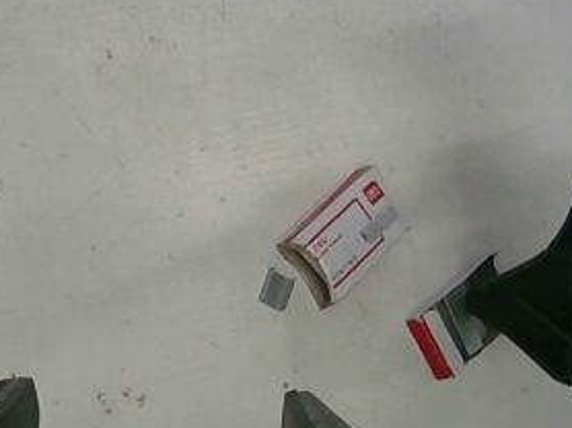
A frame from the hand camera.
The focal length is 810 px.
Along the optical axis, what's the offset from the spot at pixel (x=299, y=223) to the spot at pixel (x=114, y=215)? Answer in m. about -0.053 metres
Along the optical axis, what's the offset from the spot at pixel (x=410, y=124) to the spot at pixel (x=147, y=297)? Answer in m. about -0.104 metres
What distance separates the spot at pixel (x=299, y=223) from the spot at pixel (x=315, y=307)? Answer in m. about 0.042 metres
